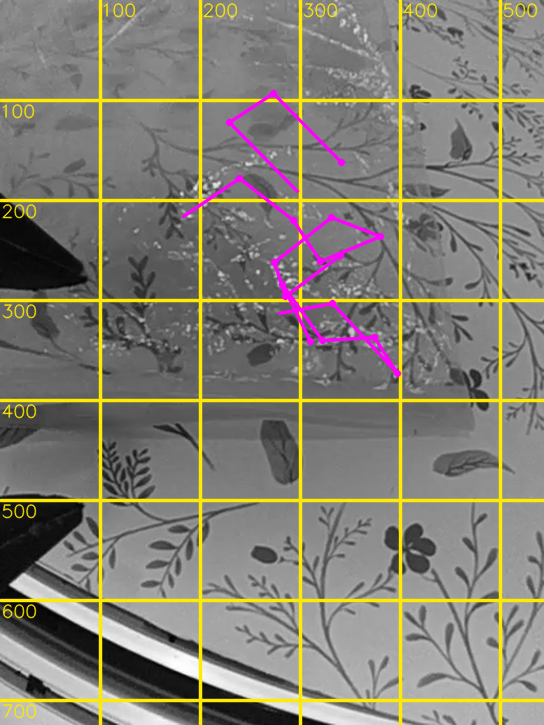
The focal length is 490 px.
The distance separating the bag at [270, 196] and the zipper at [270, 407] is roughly 9.3 cm.
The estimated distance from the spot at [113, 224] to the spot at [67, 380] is 7.0 cm.
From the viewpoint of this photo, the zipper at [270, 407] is 16.8 cm away.
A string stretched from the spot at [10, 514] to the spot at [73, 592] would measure 8.1 cm.
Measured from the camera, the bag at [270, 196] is 20.1 cm away.
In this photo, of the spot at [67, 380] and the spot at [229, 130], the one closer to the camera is the spot at [67, 380].
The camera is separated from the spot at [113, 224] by 19.5 cm.
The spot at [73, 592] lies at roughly 14.4 cm from the camera.
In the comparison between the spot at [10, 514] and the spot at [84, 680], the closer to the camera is the spot at [10, 514].
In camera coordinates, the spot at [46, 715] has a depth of 12.7 cm.
